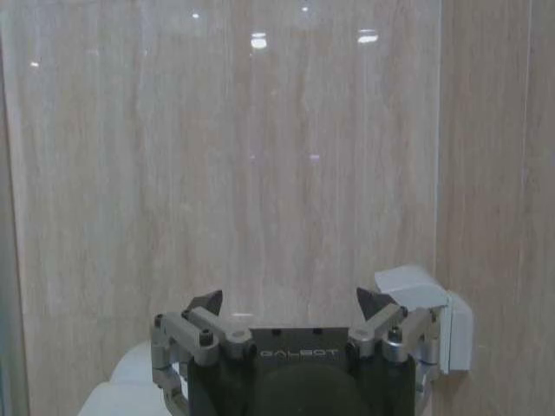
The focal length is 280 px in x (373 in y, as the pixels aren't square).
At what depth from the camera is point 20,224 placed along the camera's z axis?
2.431 ft

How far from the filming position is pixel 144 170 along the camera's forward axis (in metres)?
0.693

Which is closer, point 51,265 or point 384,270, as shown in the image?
point 384,270

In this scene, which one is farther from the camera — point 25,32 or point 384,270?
point 25,32

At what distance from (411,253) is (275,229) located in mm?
313

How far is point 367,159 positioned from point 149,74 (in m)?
0.538

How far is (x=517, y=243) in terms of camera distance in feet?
1.253

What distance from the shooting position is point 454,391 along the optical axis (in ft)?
1.770

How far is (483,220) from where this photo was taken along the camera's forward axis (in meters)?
0.457

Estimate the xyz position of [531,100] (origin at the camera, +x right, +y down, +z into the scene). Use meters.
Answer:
(0.328, -0.107, 0.363)

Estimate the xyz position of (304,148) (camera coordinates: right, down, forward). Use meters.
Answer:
(0.058, -0.108, 0.650)

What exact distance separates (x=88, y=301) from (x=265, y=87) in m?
0.611

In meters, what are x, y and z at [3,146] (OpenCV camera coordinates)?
(-0.708, -0.122, 0.716)

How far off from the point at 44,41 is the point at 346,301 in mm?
892

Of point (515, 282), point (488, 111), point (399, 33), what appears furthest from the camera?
point (399, 33)

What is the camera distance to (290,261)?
66.7 centimetres

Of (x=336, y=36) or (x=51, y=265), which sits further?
(x=51, y=265)

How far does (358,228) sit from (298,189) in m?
0.153

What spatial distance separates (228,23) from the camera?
0.646 m

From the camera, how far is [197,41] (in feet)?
2.156

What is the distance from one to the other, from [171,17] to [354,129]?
47.1cm

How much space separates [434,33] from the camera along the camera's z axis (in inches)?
23.65

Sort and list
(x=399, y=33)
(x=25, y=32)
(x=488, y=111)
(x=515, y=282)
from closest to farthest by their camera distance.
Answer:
(x=515, y=282) < (x=488, y=111) < (x=399, y=33) < (x=25, y=32)
